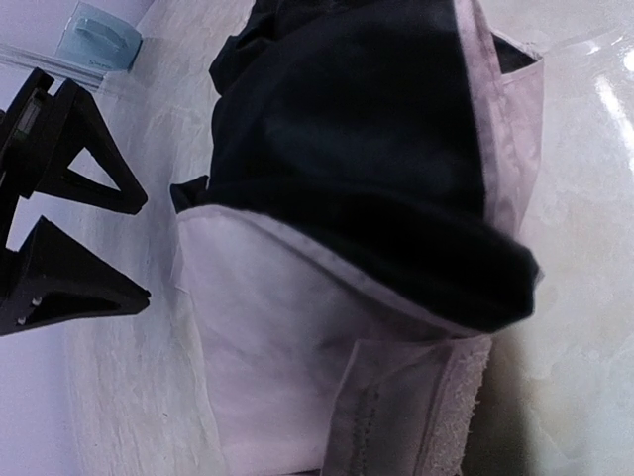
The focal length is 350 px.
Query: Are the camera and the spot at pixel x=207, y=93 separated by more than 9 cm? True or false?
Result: True
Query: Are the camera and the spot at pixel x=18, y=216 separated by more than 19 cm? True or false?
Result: True
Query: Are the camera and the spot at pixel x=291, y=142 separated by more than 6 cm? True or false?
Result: True
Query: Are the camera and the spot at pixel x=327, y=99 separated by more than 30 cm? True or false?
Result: False
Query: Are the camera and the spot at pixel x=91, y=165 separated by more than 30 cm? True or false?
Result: True
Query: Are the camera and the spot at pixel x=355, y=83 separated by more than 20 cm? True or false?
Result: False
